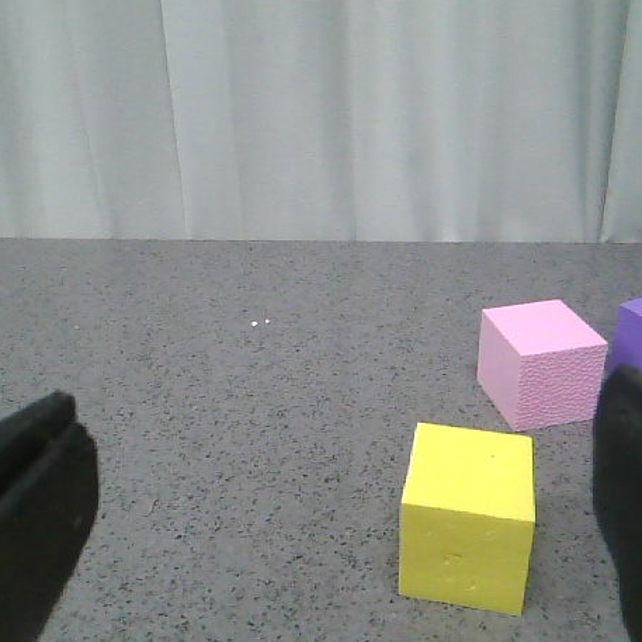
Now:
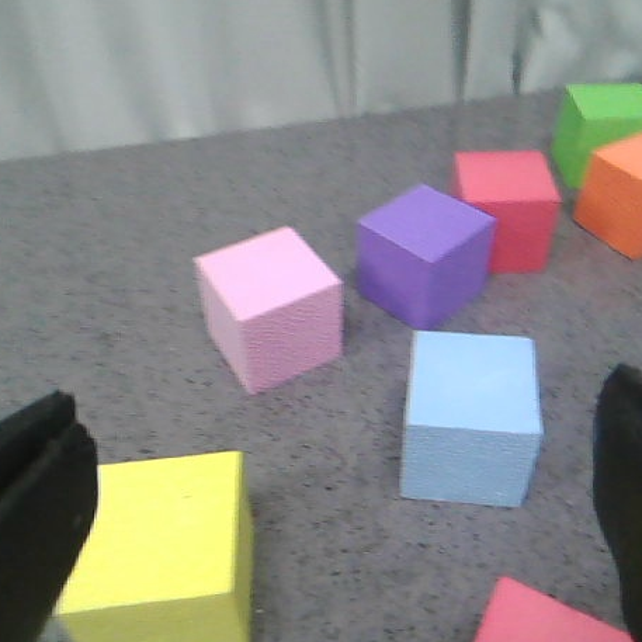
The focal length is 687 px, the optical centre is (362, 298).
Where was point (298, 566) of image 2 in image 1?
[560, 561]
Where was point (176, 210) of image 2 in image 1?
[446, 290]
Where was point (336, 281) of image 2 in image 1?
[604, 342]
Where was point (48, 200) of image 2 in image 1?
[346, 270]
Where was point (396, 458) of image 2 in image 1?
out of view
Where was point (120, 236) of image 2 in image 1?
[402, 302]
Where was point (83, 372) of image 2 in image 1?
[377, 389]
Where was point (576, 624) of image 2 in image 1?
out of view
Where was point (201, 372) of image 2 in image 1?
[471, 407]
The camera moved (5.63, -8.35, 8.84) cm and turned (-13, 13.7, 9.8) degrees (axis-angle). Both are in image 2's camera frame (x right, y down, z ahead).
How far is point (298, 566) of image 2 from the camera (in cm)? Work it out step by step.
Match in image 1: (560, 561)
Lens distortion: small
Corrected for the turn = (560, 561) rotated by (13, -13.7, -9.8) degrees = (410, 367)
Shift in y = 367 − 566 = -199 px
Pixels from centre = 367 − 298 = 69 px
Depth = (focal length × move down − pixels from centre × move ahead) ÷ shift = (687 × (-8.35) − 69 × 8.84) ÷ (-199) = (-5736.45 − 609.96) ÷ (-199) = -6346.41 ÷ (-199) = 31.9 cm
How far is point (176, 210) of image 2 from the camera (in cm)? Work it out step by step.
Match in image 1: (446, 290)
Lens distortion: small
Corrected for the turn = (446, 290) rotated by (13, -13.7, -9.8) degrees = (265, 131)
Shift in x = 265 − 176 = 89 px
Pixels from centre = 265 − 362 = -97 px
Depth = (focal length × move right − pixels from centre × move ahead) ÷ shift = (687 × 5.63 − (-97) × 8.84) ÷ 89 = (3867.81 − (-857.48)) ÷ 89 = 4725.29 ÷ 89 = 53.1 cm
